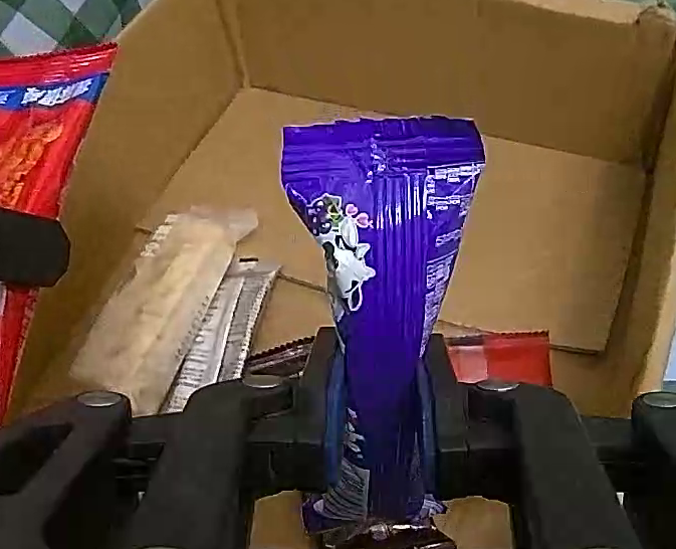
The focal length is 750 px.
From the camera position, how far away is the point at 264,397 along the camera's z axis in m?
0.10

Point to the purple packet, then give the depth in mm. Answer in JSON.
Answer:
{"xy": [385, 244], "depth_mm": 118}

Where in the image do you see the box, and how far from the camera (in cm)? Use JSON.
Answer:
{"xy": [675, 204], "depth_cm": 26.5}

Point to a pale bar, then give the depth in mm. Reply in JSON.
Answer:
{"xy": [169, 295], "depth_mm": 359}

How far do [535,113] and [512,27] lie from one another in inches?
2.25

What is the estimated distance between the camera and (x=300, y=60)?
1.488 feet

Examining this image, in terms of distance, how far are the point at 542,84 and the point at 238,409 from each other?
341mm

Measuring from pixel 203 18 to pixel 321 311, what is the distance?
194 millimetres

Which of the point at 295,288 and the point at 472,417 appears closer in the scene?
the point at 472,417

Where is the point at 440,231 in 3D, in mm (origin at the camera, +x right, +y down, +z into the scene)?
(16, -7, 117)

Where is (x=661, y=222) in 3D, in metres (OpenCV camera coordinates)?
(0.136, -0.019, 0.296)

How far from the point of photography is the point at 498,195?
40.6 cm

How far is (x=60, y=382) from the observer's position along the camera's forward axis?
364mm

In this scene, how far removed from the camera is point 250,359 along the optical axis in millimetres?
353

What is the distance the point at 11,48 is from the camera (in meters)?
0.41

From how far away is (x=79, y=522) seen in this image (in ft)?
0.24

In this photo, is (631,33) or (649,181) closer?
(631,33)

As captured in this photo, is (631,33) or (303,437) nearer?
(303,437)

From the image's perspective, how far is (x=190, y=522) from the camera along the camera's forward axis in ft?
0.23
